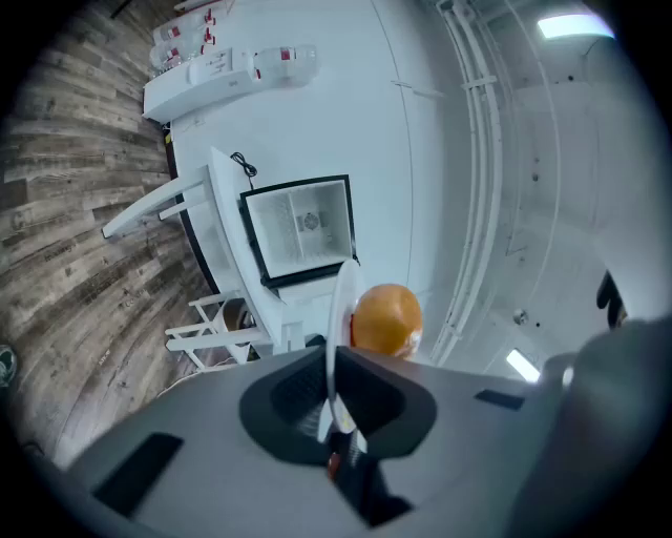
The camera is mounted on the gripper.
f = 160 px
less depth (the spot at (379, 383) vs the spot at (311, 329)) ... spot at (379, 383)
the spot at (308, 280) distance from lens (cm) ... 72
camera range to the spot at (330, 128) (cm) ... 98
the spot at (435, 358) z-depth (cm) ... 240
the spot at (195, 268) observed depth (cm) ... 108
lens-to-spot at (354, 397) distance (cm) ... 8
